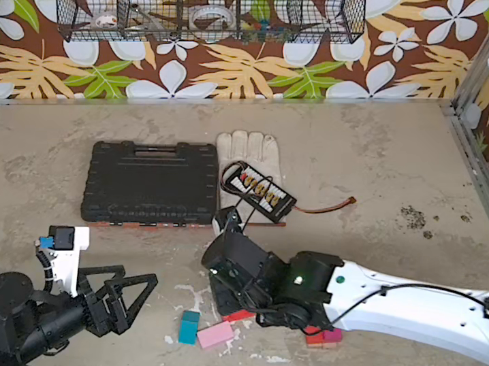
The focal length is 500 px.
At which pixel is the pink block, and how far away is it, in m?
(218, 333), 0.867 m
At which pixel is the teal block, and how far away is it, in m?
(187, 334), 0.869 m
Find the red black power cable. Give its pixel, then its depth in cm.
(352, 200), 104.6 cm
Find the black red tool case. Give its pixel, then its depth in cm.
(124, 184), 101.2 cm
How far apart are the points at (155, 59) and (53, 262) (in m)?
0.646
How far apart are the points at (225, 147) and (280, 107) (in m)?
0.196
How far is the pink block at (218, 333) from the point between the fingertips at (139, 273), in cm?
23.9
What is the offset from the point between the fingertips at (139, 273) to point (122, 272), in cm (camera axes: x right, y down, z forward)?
-3.0, 0.8, 3.7
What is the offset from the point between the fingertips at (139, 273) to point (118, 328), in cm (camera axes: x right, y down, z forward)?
-1.4, 4.6, -9.6
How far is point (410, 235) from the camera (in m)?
1.000
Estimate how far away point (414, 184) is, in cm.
108.2
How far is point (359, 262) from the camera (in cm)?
96.6
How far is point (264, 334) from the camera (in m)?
0.876
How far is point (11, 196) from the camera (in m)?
1.066
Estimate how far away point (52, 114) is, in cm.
122.1
